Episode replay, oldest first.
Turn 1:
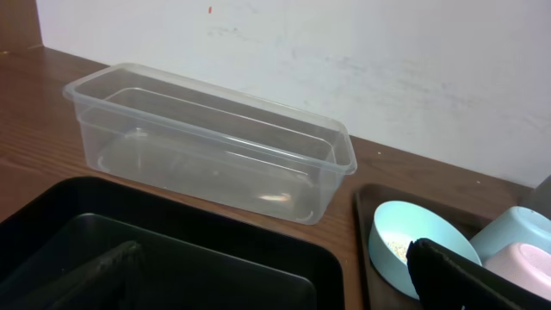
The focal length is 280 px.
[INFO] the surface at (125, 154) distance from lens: 316 mm
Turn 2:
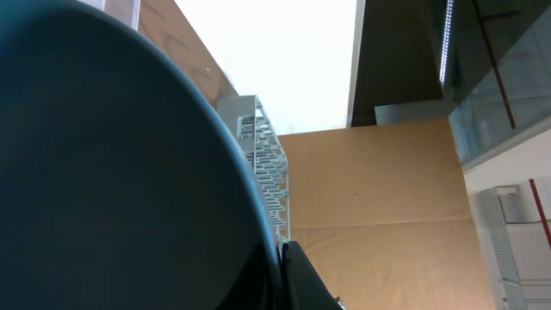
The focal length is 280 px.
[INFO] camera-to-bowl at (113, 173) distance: 125 mm
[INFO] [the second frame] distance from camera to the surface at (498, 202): 2985 mm
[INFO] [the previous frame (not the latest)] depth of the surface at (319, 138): 409 mm
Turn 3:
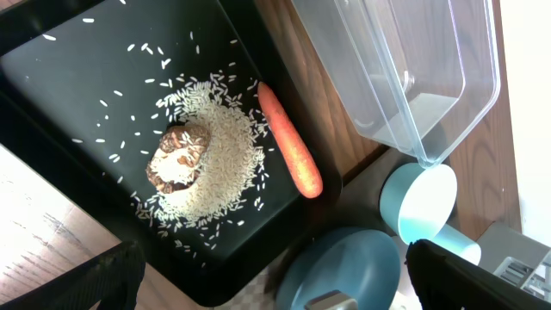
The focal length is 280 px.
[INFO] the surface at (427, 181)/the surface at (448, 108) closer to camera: the surface at (448, 108)
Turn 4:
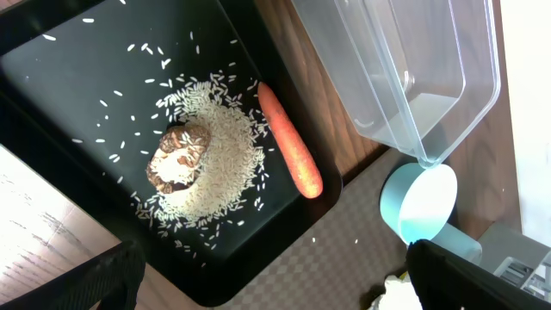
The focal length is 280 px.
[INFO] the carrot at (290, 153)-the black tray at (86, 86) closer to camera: the black tray
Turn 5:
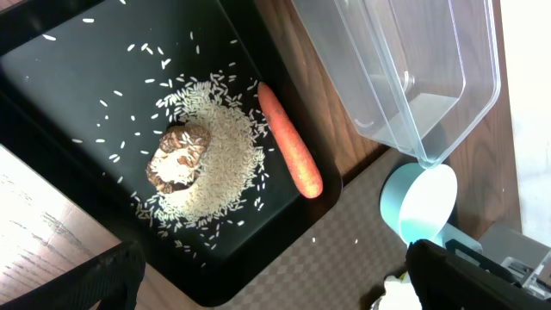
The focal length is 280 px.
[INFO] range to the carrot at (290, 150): 282 mm
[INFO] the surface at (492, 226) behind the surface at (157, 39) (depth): 386 mm
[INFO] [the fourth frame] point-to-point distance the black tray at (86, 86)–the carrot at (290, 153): 181 mm
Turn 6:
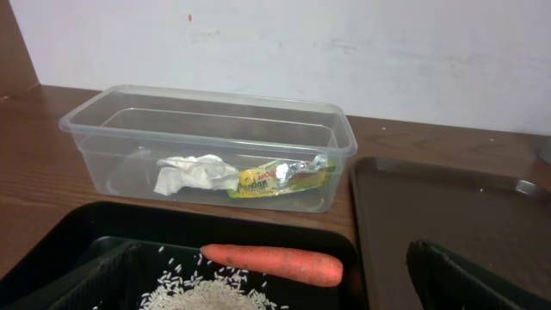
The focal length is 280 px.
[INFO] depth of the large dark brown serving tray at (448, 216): 368 mm
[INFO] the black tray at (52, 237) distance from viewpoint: 238 mm
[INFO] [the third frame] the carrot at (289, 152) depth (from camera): 284 mm
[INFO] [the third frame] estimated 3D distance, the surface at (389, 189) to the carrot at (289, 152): 181 mm
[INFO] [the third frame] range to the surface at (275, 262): 340 mm
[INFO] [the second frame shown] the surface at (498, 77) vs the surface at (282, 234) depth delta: 1559 mm
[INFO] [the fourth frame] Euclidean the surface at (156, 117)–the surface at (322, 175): 175 mm
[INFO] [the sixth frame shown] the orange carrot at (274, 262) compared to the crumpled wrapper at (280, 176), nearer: the orange carrot
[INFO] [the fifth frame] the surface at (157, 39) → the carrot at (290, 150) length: 152 mm
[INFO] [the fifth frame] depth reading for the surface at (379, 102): 259 mm
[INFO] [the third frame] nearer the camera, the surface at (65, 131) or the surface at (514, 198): the surface at (65, 131)
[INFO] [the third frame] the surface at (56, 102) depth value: 200 mm
